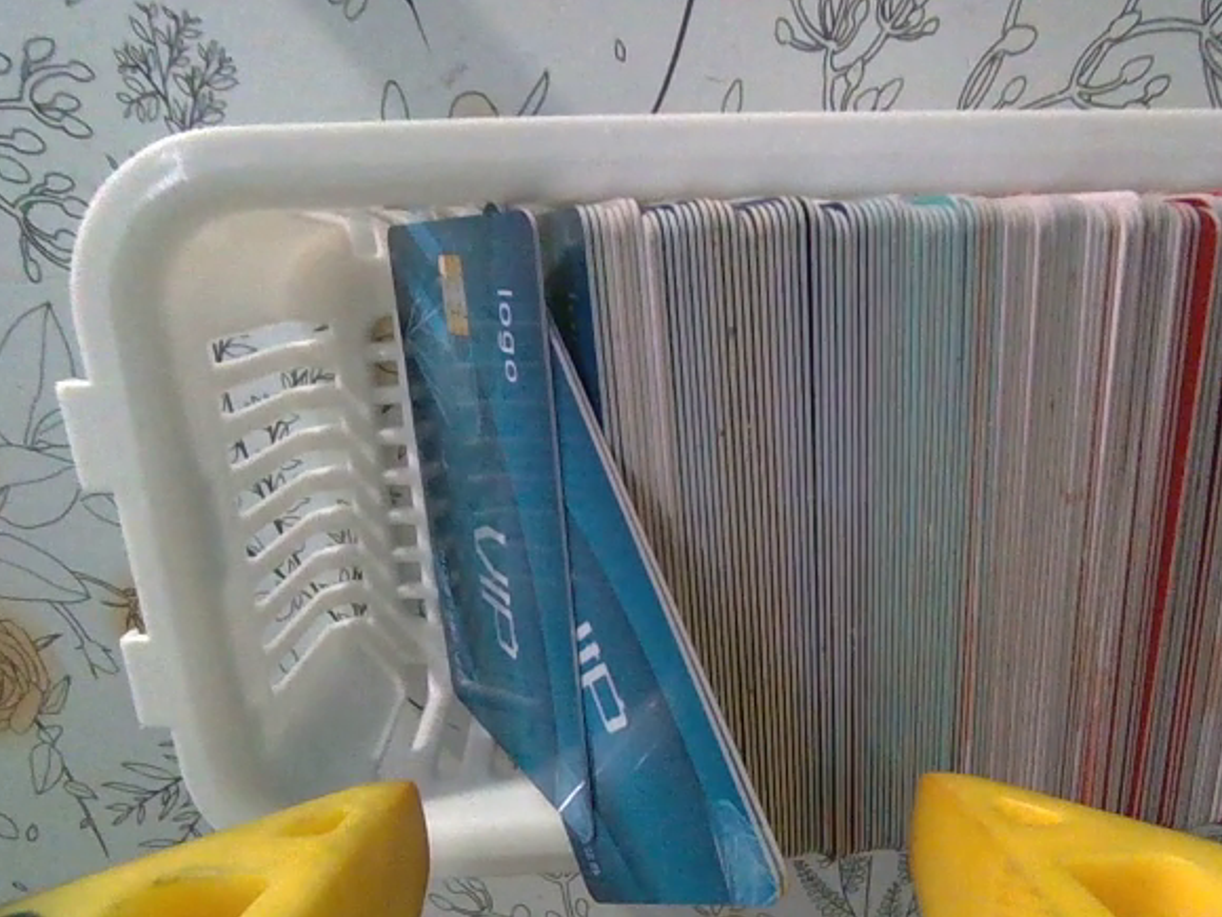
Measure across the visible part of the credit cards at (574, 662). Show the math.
Real size ≈ 8.3 cm
Edges: (410, 223), (665, 904)
Size in pixels = √((665 - 410)² + (904 - 223)²) = 727 px
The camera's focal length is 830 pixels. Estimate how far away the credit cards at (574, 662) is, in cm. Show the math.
Distance from the camera = focal length · real size / size in pixels = 830 · 8.3 / 727 = 9.5 cm
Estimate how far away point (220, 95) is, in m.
0.127
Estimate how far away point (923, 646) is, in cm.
10.2
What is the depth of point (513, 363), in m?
0.086
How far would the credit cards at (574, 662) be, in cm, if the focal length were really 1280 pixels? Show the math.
Distance from the camera = focal length · real size / size in pixels = 1280 · 8.3 / 727 = 14.6 cm
